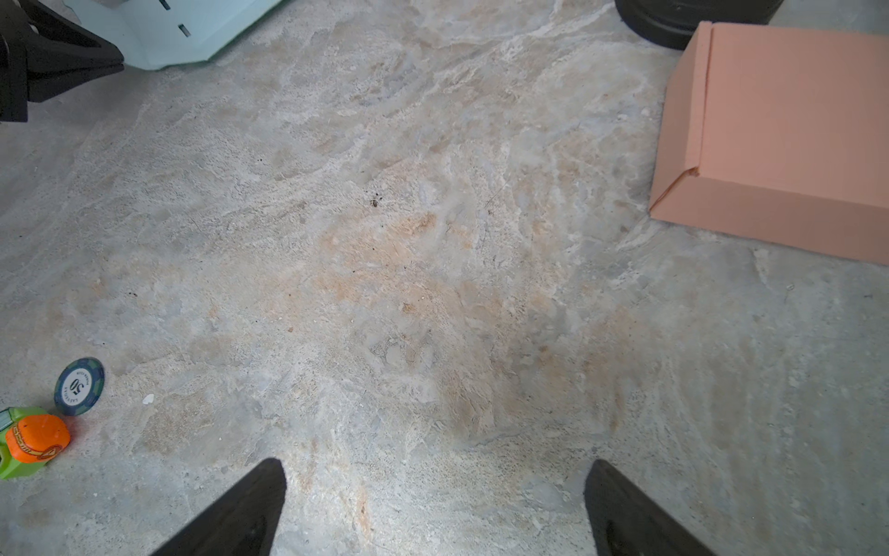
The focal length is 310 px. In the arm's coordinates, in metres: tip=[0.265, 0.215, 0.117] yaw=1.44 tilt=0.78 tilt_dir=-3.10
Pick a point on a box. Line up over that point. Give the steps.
Box: at (773, 165)
Where the gripper would land: (452, 439)
Offset right in the image ≈ 0.174 m
Offset up in the image ≈ 0.131 m
Image right, in the arm's axes = (cos(yaw), sin(yaw)) = (cos(1.44), sin(1.44)) = (0.130, 0.991)
Image up, in the arm's axes = (-sin(yaw), cos(yaw)) = (-0.991, 0.130)
Move = offset right × image right + offset up × image up = 0.174 × (0.130, 0.991) + 0.131 × (-0.991, 0.130) = (-0.107, 0.189) m
New position = tip + move = (0.265, 0.215) + (-0.107, 0.189) = (0.158, 0.404) m
Length of the move = √((-0.107)² + 0.189²) = 0.217 m
Lined up before moving (within 0.02 m)? 0.217 ≥ 0.02, so no
